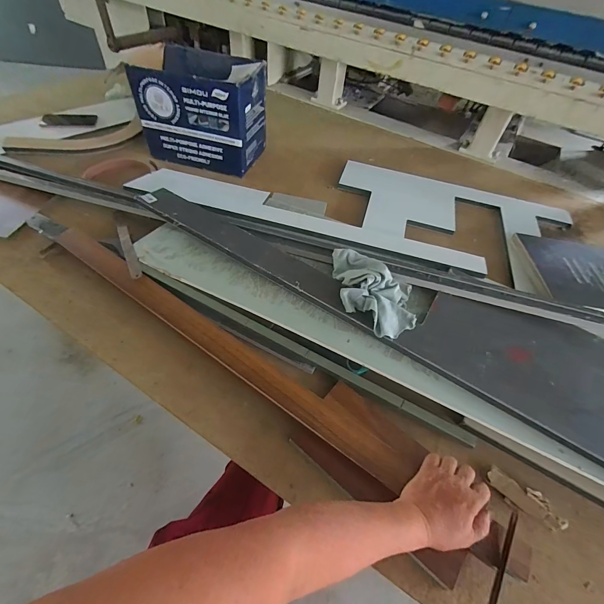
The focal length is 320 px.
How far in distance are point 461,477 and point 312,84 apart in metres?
1.81

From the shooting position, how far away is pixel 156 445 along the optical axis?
39.89 inches

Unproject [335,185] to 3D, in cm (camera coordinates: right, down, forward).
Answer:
(10.0, -34.7, 96.0)

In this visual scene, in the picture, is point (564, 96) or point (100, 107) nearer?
point (564, 96)

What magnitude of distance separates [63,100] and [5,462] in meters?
1.35

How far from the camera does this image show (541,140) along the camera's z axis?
1371 millimetres

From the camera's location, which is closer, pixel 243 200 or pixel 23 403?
pixel 243 200

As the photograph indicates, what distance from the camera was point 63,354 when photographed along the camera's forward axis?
3.845ft

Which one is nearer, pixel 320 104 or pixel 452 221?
pixel 452 221

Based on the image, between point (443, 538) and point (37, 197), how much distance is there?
1116mm

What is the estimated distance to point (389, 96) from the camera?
1.48 meters

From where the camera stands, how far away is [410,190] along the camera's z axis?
962mm

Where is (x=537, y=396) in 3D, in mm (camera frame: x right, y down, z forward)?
(374, 150, 515)

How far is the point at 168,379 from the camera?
55.9 centimetres

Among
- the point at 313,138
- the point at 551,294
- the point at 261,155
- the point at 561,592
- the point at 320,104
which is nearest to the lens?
the point at 561,592

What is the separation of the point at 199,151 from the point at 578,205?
3.913ft

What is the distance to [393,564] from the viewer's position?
1.415 feet

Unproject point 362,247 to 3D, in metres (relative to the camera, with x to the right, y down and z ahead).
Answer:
(0.144, -0.128, 0.768)

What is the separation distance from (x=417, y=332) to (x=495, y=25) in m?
0.99

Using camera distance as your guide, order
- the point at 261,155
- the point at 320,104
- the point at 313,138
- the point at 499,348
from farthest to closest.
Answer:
the point at 320,104, the point at 313,138, the point at 261,155, the point at 499,348

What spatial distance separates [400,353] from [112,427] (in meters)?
0.99

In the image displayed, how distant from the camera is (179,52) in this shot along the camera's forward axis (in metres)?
0.89

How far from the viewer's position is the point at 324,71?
127.4 cm
